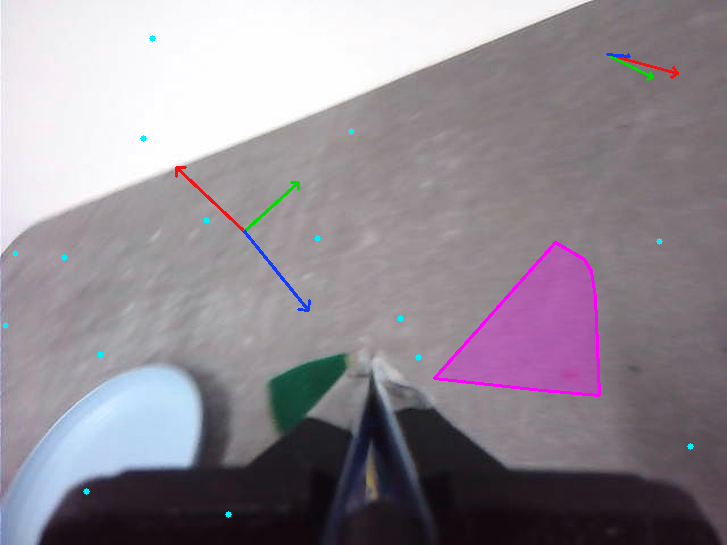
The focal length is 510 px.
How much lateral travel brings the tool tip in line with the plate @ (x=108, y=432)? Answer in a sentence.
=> It comes to 0.24 metres left.
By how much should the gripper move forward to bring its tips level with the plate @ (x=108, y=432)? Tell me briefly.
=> 0.27 metres from the fingertips.
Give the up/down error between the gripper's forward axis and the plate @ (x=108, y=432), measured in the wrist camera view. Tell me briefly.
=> Target offset 0.24 metres down.
